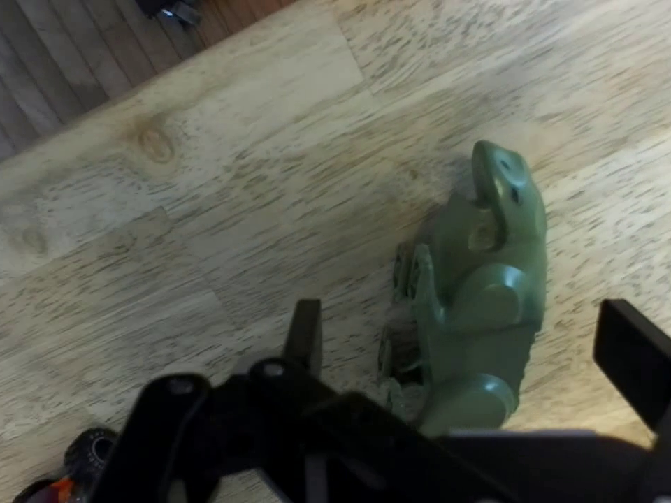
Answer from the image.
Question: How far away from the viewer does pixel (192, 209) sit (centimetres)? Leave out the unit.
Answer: 22.2

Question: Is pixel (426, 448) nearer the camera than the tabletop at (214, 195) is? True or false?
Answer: True.

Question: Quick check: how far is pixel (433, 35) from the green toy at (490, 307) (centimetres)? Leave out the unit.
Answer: 10.9

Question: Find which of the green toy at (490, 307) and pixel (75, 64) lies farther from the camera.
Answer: pixel (75, 64)

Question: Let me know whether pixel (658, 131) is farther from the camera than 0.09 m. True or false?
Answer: True.

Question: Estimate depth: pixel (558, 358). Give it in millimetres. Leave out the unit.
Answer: 237

